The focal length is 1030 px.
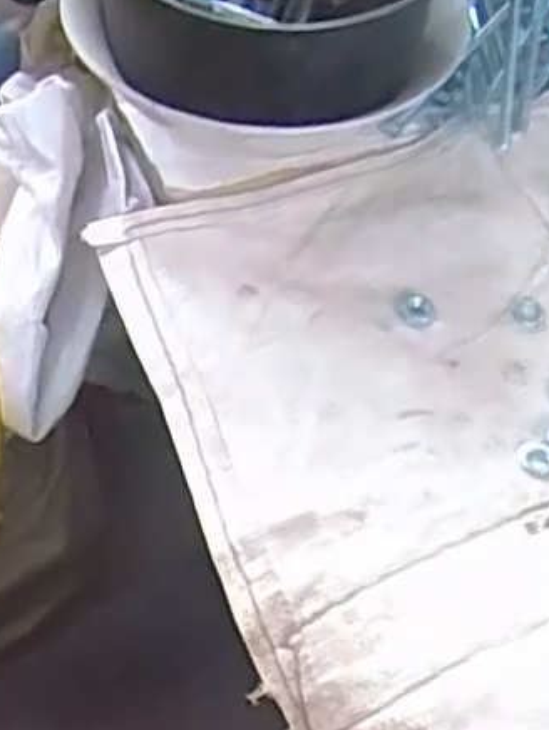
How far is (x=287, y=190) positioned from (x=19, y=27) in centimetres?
41.2

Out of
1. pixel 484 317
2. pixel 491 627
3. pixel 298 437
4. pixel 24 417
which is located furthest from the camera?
pixel 24 417

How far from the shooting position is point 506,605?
378mm

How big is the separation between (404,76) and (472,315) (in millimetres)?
138

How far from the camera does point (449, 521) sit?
15.53 inches

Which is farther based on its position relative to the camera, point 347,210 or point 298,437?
point 347,210

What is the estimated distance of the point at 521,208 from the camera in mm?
490

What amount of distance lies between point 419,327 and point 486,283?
3.9 cm

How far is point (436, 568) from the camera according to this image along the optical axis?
0.383 m

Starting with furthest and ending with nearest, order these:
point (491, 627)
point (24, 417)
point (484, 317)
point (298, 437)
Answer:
point (24, 417), point (484, 317), point (298, 437), point (491, 627)

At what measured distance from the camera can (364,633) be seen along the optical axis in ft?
1.205

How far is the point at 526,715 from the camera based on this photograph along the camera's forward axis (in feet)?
1.187

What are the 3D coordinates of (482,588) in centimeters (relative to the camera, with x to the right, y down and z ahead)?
(7.4, 7.9, 38.0)

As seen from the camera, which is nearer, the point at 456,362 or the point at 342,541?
the point at 342,541

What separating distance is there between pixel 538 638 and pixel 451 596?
3.2 cm

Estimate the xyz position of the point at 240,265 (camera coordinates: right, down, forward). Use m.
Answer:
(-0.015, -0.044, 0.460)

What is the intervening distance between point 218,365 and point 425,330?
9.2 centimetres

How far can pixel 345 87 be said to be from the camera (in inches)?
19.89

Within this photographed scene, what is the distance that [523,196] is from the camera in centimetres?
49.6

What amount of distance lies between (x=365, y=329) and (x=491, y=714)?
162 mm

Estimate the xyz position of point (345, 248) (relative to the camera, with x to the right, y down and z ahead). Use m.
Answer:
(0.032, -0.053, 0.475)

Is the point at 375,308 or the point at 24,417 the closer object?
the point at 375,308

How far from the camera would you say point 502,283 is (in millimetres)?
463
